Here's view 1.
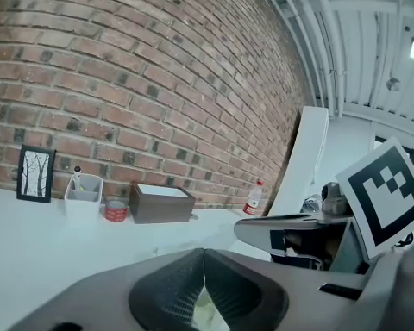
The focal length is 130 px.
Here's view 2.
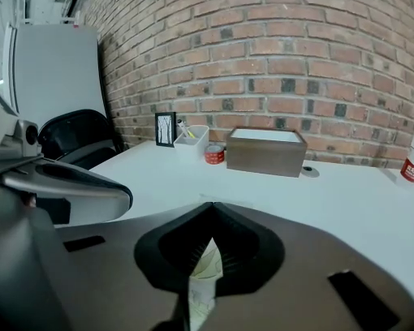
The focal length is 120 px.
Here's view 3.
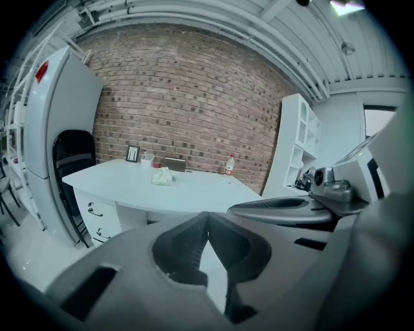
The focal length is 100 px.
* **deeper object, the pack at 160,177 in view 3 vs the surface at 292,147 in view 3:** the surface at 292,147 in view 3
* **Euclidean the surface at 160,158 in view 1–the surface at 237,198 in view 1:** 608 millimetres
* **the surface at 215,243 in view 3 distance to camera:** 90 millimetres
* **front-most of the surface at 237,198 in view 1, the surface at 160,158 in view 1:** the surface at 160,158 in view 1
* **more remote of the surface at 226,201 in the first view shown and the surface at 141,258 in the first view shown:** the surface at 226,201 in the first view shown
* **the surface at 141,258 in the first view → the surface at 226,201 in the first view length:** 633 millimetres
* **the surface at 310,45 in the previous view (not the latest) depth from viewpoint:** 168 millimetres
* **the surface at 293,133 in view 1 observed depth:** 1300 millimetres
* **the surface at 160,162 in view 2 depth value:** 428 millimetres
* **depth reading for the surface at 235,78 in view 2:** 315 millimetres
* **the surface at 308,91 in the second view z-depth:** 245 millimetres
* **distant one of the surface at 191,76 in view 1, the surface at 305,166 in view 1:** the surface at 305,166 in view 1
